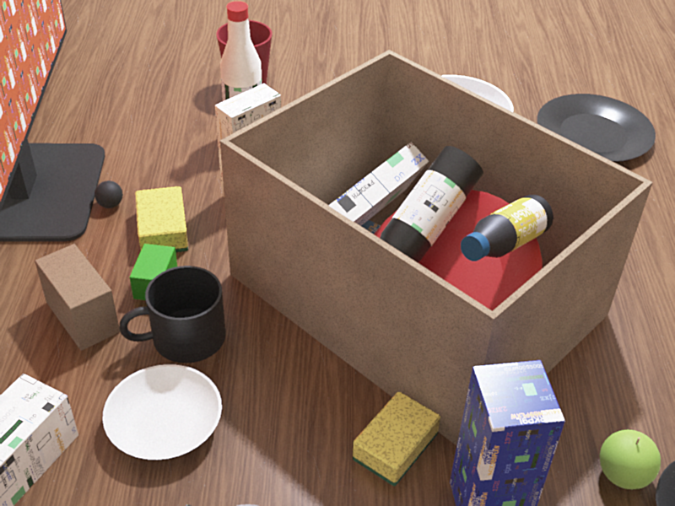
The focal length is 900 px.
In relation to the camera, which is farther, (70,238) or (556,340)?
(70,238)

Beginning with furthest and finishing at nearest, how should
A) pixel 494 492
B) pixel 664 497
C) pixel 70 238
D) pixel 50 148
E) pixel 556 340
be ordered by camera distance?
pixel 50 148, pixel 70 238, pixel 556 340, pixel 664 497, pixel 494 492

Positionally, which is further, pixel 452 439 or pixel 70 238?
pixel 70 238

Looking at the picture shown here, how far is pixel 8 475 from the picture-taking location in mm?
916

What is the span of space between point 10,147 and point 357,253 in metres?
0.519

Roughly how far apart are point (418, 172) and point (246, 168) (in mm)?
281

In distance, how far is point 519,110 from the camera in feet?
4.956

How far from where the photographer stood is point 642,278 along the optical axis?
1.220 metres

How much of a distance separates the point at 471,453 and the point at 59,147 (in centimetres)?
83.8

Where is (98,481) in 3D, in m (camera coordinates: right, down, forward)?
(-0.258, 0.246, 0.968)

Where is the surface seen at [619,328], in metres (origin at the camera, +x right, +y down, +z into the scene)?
(0.362, 0.097, 1.151)

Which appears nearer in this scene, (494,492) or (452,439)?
(494,492)

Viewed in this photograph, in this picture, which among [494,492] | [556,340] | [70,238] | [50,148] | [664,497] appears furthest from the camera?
[50,148]

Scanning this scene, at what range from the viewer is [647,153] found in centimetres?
142.9

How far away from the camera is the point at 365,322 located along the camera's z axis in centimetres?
102.3

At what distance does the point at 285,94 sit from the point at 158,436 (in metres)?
0.715

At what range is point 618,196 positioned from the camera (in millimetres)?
1053

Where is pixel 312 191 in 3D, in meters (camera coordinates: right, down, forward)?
(-0.034, -0.085, 1.238)

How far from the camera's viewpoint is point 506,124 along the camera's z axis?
3.683ft

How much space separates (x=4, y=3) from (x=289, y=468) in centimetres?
69.6

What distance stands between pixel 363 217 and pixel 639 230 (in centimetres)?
41.6

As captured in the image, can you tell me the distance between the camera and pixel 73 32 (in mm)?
1660

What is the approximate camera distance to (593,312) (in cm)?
111.1
